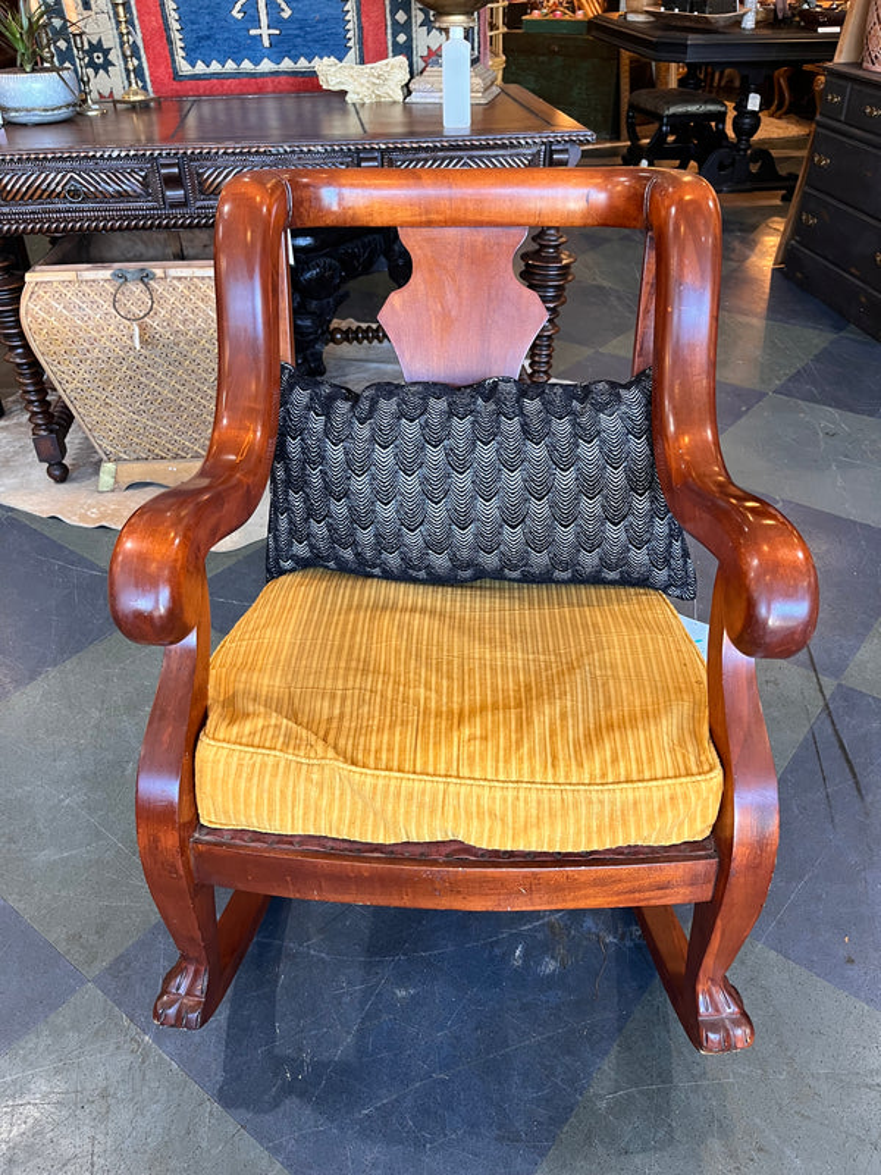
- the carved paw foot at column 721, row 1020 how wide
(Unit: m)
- My estimate is 0.06 m.
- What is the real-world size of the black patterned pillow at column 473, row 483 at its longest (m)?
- That's around 0.46 m.
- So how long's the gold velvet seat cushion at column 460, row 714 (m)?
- Probably 0.51 m.
